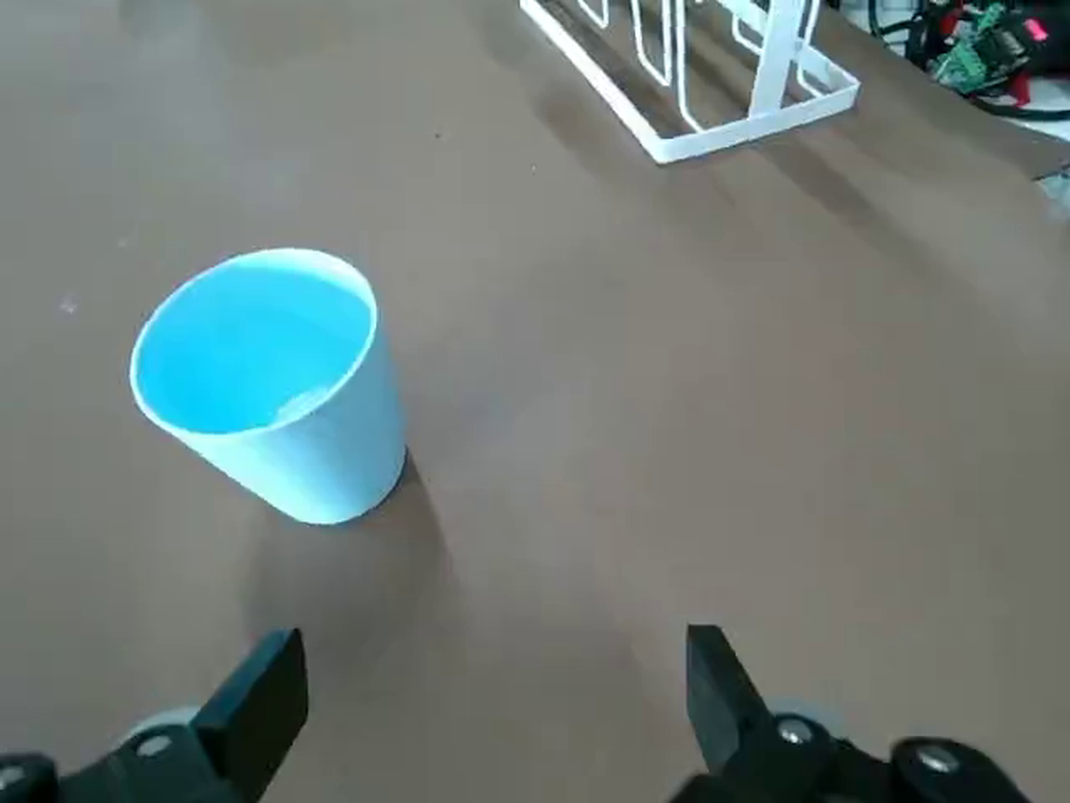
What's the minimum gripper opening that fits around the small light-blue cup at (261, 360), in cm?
9.6 centimetres
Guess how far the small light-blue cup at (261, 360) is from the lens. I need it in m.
0.245 metres
